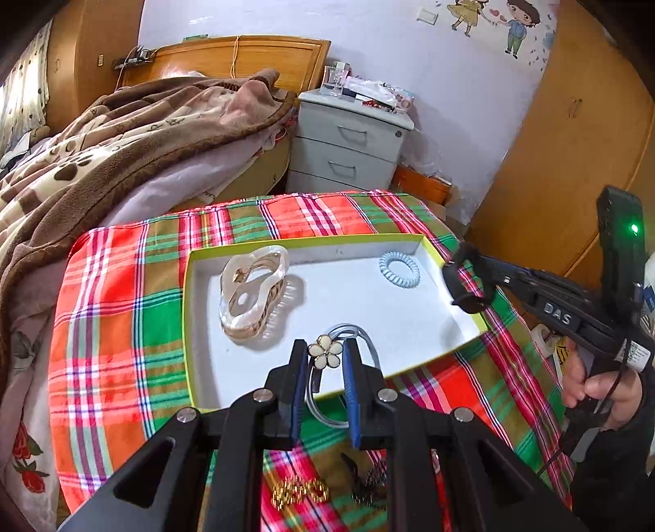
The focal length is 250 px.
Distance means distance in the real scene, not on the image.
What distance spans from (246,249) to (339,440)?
19.2cm

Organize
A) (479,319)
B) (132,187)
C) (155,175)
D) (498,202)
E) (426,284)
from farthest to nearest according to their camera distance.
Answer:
(498,202) → (155,175) → (132,187) → (426,284) → (479,319)

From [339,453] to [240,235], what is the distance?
24.2cm

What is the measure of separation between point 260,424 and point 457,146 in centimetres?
144.0

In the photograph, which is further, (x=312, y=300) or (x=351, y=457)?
(x=312, y=300)

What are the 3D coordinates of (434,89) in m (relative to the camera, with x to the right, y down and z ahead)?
(0.550, -0.951, 0.883)

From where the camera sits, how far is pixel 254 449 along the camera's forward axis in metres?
0.05

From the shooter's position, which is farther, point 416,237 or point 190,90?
point 190,90

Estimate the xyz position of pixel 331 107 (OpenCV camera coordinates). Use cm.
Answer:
(2.7, -58.3, 69.6)

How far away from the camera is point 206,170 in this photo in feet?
1.54

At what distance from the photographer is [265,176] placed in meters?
0.78

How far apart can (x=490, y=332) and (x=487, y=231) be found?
1.11 metres

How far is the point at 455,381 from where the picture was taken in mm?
216

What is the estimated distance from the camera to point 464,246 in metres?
0.18

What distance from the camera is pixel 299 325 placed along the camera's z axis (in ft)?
0.73

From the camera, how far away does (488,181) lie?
112.2 cm

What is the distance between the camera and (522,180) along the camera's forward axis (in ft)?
2.70

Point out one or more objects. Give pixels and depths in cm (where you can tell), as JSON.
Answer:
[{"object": "brown blanket", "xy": [102, 164]}, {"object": "pale blue coil hair tie", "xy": [399, 270]}, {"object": "cream flower", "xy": [326, 352], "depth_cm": 11.8}, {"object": "plaid cloth", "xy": [119, 311], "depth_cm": 18.4}]
